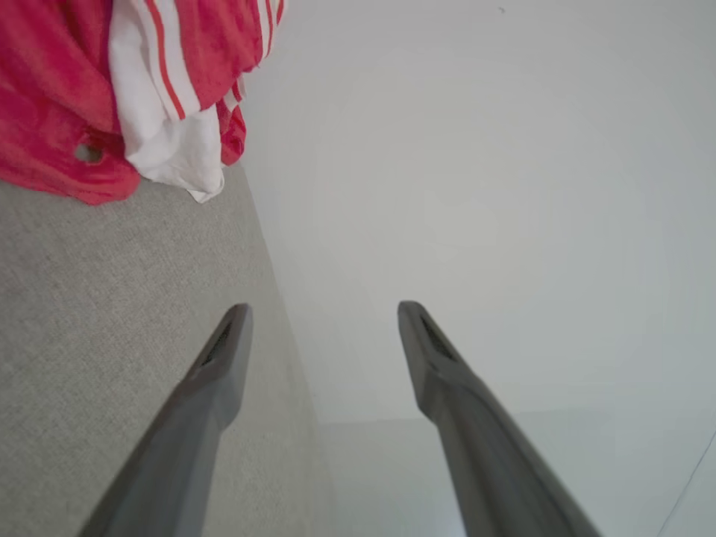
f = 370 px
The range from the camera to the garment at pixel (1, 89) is 0.11 m.
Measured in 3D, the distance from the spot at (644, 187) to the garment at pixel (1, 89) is 0.71 m.
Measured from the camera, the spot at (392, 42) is 0.47 m away.
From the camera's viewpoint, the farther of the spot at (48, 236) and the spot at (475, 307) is the spot at (475, 307).
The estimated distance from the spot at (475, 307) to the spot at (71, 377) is 0.64 m.
